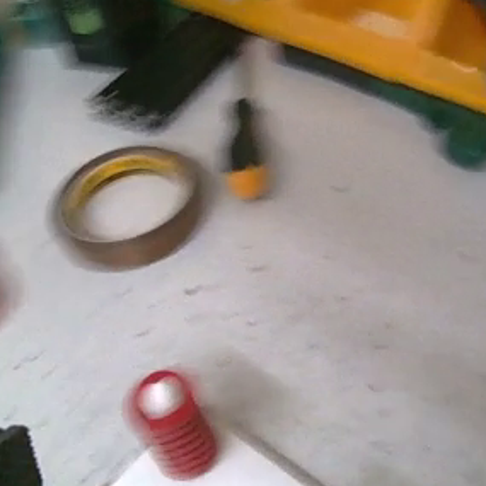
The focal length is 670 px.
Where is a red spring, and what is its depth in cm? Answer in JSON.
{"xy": [164, 410], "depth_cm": 28.1}
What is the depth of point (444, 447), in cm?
32.9
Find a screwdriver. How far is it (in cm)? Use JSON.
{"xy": [248, 176], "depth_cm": 43.6}
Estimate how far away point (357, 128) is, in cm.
49.5
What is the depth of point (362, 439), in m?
0.334
